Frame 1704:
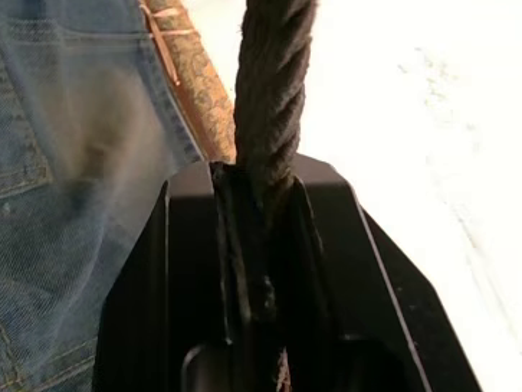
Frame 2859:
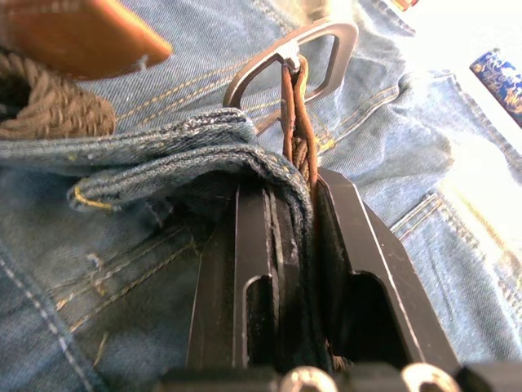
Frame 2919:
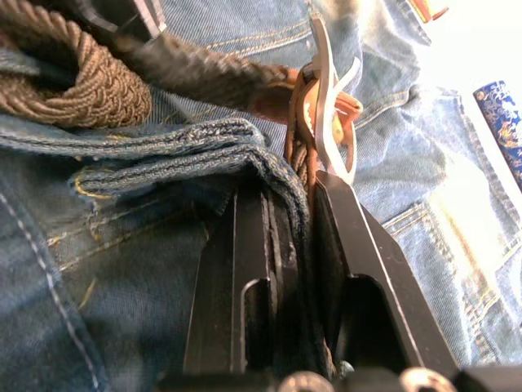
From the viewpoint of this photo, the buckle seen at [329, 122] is 8.2 cm away.
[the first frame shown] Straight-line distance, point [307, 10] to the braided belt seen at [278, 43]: 0.5 cm.
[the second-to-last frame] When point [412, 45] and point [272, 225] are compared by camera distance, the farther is point [412, 45].
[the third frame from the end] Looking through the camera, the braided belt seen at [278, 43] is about 6.9 cm away.
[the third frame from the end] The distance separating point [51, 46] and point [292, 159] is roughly 36.5 cm.
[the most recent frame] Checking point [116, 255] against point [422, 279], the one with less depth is point [116, 255].
